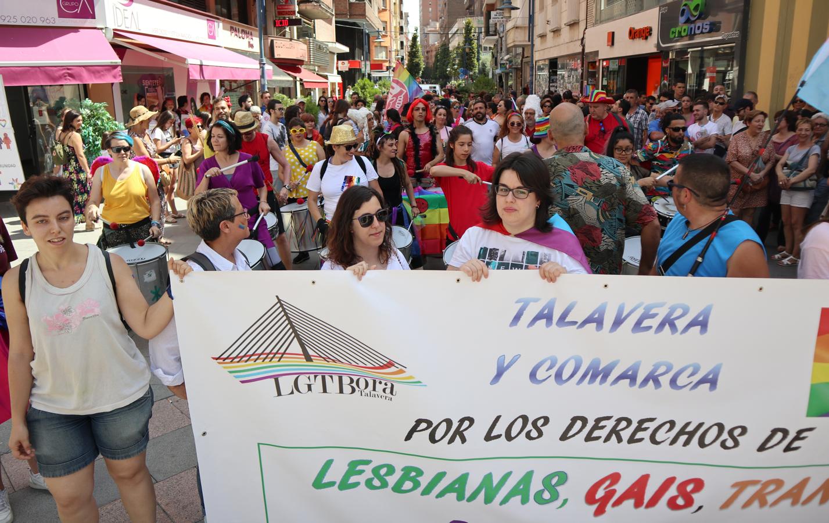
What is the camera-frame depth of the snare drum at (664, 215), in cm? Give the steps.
Edge pixels: (655, 200), (665, 230)
Physical size across the view ≈ 28.4 cm
Size in the image = √((665 − 655)² + (230 − 200)²) = 32 px
Focal length ≈ 630 px
Depth = focal length × physical size ÷ size in the image = 630 × 28.4 ÷ 32 = 559.1 cm
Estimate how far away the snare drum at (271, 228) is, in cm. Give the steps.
Edge pixels: (268, 212), (277, 238)
Physical size across the view ≈ 25.8 cm
Size in the image = √((277 − 268)² + (238 − 212)²) = 28 px
Depth = focal length × physical size ÷ size in the image = 630 × 25.8 ÷ 28 = 580.5 cm
